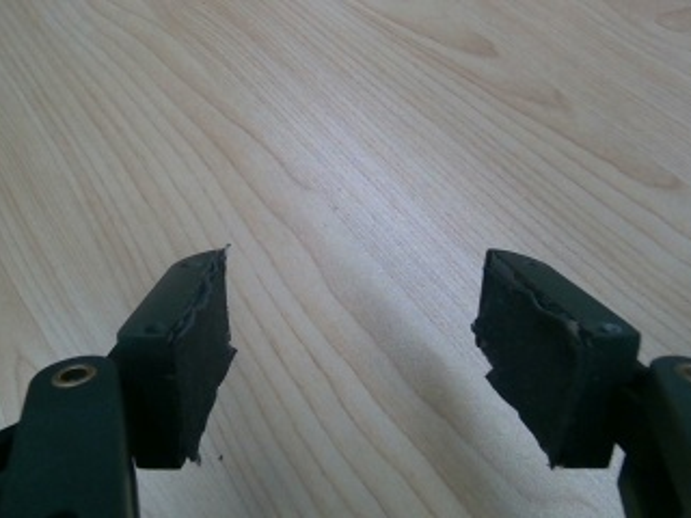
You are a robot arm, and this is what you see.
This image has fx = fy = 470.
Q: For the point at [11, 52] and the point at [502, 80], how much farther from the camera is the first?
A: 4.6 cm.
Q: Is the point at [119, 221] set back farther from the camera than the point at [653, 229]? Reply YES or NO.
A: YES.
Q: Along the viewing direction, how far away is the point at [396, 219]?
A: 17.2 cm.
